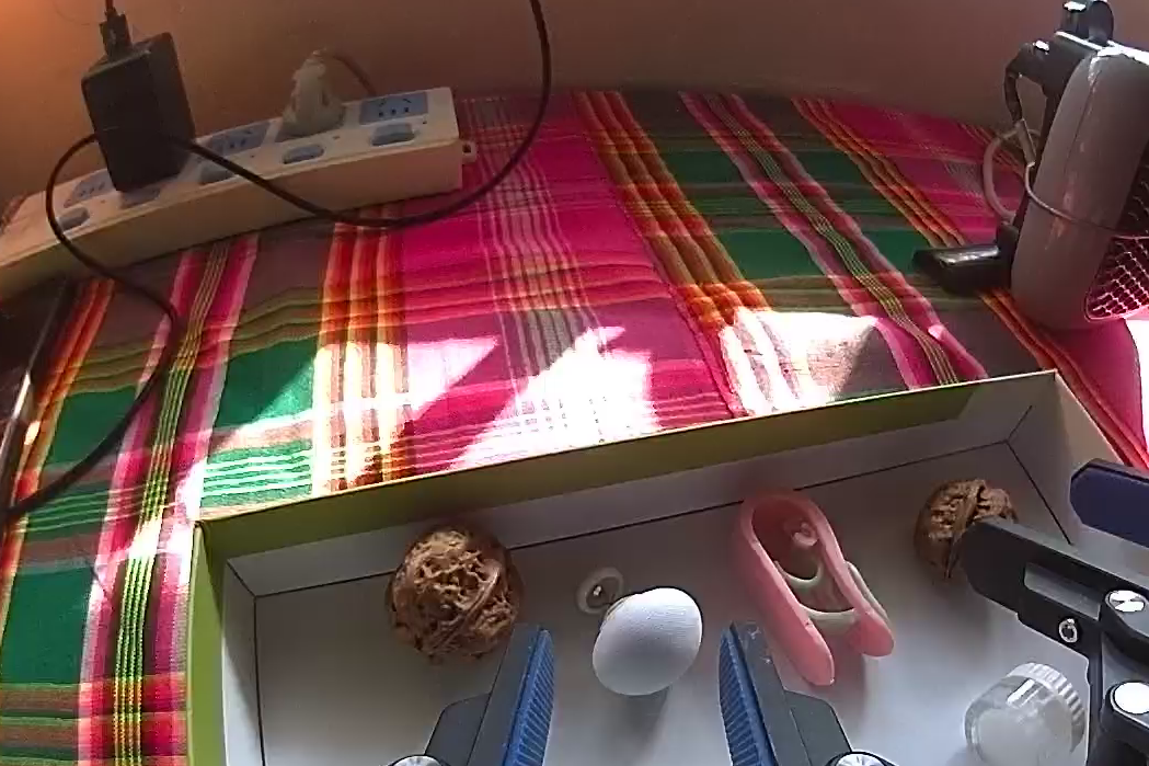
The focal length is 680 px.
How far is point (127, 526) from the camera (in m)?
0.161
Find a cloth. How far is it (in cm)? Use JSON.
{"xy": [685, 258], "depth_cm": 25.8}
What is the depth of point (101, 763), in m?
0.119
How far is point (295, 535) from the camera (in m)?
0.137
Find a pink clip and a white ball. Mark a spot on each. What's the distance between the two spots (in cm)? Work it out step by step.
Pink clip: pixel (812, 594), depth ≈ 15.5 cm
White ball: pixel (647, 638), depth ≈ 13.5 cm
Difference across the image ≈ 4.0 cm
Depth difference = 15.5 - 13.5 = 2.0 cm
Distance = √(difference across the image² + depth difference²) = √(4.0² + 2.0²) = 4.5 cm
